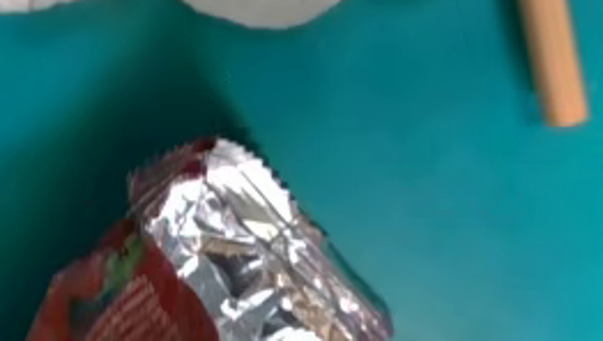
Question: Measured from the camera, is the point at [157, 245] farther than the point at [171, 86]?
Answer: no

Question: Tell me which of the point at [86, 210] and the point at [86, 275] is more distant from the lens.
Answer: point at [86, 210]

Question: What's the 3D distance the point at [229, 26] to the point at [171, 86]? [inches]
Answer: 0.6

